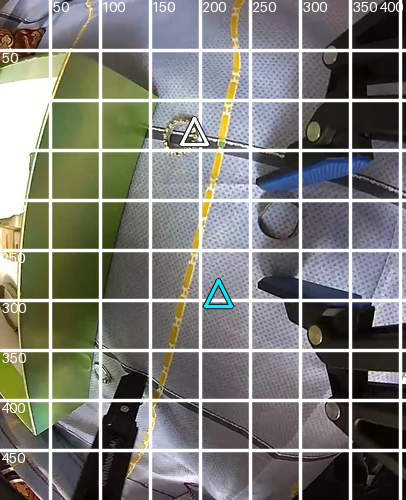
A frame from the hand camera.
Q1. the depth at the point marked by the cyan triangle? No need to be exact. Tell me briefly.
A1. Approximately 14 cm.

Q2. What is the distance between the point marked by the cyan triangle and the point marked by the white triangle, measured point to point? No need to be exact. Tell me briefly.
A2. approx 9 cm

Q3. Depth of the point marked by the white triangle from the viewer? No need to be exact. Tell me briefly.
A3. Maybe 14 cm.

